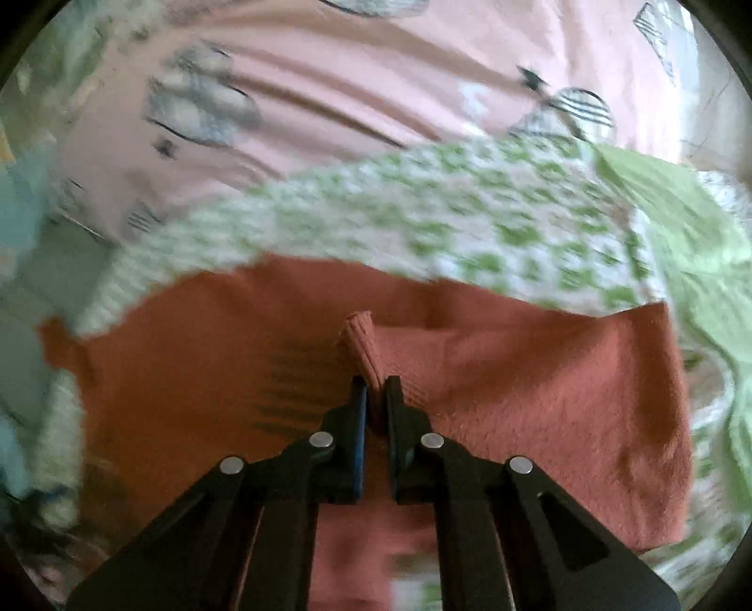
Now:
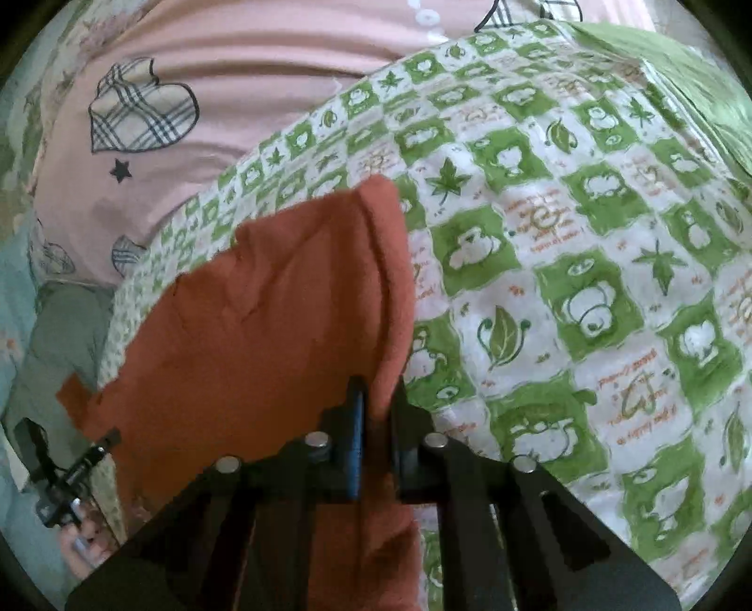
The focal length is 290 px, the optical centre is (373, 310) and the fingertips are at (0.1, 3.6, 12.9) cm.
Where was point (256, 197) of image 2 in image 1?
[278, 224]
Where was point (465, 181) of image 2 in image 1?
[446, 287]
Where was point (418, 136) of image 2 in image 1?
[425, 237]
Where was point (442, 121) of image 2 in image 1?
[447, 228]
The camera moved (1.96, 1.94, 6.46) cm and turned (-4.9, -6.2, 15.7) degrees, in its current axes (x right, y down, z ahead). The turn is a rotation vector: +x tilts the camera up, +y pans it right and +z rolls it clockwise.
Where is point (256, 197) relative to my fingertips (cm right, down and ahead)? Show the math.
Same point in image 1: (278, 224)
Lens distortion: too large to triangulate
Estimated depth: about 28.6 cm
Right of the camera: about -13.0 cm
Down from the camera: about -12.6 cm
From the fingertips = (right, down, depth) - fingertips = (-13.0, -12.6, 28.6) - (0.1, 3.6, 12.9) = (-13.1, -16.2, 15.7) cm
Between the fingers? no
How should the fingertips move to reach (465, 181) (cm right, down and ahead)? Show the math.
Same point in image 1: (446, 287)
Lens distortion: too large to triangulate
Estimated depth: about 14.6 cm
Right of the camera: about 5.2 cm
Down from the camera: about -7.3 cm
From the fingertips = (right, down, depth) - fingertips = (5.2, -7.3, 14.6) - (0.1, 3.6, 12.9) = (5.1, -10.9, 1.7) cm
Between the fingers? no
